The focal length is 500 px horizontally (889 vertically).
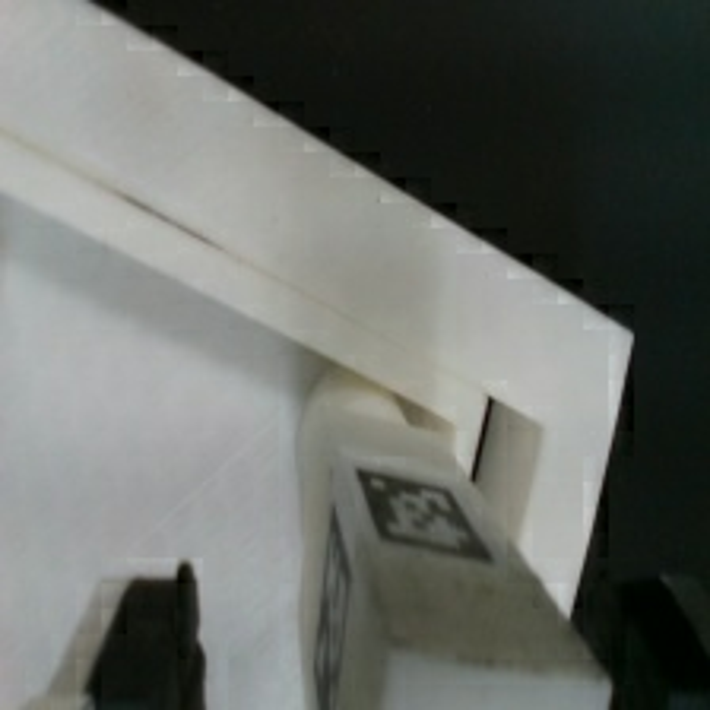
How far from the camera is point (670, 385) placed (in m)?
0.172

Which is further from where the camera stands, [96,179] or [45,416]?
[45,416]

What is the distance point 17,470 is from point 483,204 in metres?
0.141

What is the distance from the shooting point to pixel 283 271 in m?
0.121

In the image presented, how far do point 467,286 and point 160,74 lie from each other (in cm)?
7.8

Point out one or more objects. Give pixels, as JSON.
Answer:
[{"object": "leg", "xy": [429, 572]}]

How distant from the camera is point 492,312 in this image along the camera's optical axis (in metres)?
0.130

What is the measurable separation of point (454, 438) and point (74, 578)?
0.369ft

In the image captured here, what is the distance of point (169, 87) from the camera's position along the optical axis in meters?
0.112

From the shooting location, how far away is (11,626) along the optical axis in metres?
0.146

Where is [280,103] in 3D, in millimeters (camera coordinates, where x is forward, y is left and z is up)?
(142, 22, 39)

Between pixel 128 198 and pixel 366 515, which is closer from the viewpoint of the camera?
pixel 366 515

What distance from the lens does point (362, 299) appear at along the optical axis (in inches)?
4.89

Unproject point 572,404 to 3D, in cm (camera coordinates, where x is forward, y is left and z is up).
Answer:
(13.7, -5.8, -0.8)

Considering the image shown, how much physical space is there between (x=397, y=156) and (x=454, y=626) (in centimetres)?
9.4

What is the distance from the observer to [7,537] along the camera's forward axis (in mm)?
142

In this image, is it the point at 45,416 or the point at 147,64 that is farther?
the point at 45,416

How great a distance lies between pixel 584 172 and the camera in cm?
15.7
